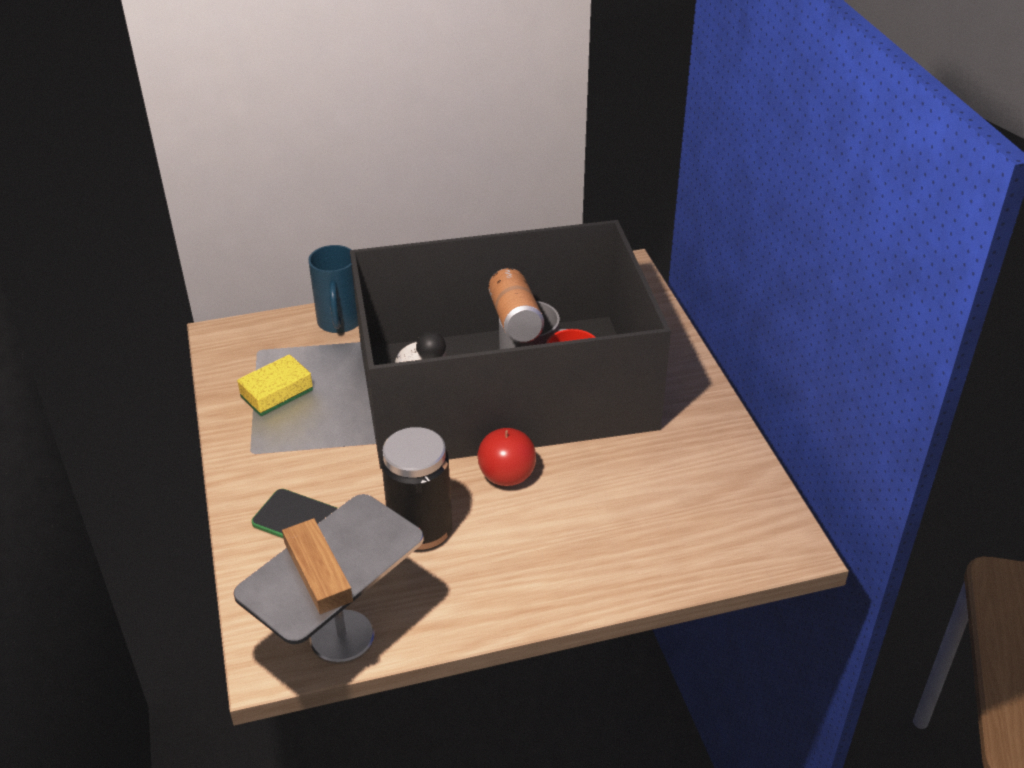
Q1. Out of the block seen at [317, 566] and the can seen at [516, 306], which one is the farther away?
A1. can

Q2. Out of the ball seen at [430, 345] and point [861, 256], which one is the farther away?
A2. ball seen at [430, 345]

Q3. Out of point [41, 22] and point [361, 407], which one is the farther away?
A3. point [41, 22]

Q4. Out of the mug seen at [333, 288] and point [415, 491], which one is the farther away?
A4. mug seen at [333, 288]

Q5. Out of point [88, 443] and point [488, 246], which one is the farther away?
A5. point [88, 443]

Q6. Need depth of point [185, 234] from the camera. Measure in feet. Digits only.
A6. 6.9

